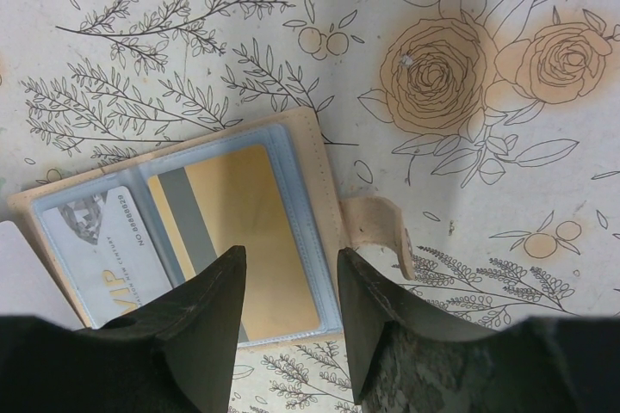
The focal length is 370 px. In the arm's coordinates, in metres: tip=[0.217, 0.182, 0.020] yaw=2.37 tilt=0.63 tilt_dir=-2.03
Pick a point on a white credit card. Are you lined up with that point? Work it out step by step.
White credit card: pixel (95, 225)
Spot straight below the gripper: (295, 249)
Offset right in the image ~ -0.096 m
Offset up in the image ~ 0.006 m
Image right, in the arm's axes = (cos(yaw), sin(yaw)) = (cos(2.37), sin(2.37)) = (-0.717, 0.697)
Image up, in the arm's axes = (-sin(yaw), cos(yaw)) = (-0.697, -0.717)
Move = offset right * image right + offset up * image up = -0.096 * (-0.717, 0.697) + 0.006 * (-0.697, -0.717) = (0.065, -0.071) m
New position = tip + move = (0.217, 0.182) + (0.065, -0.071) = (0.282, 0.111) m
Distance to move = sqrt(0.065**2 + (-0.071)**2) = 0.096 m
Lined up (within 0.02 m)? 0.096 >= 0.02, so no
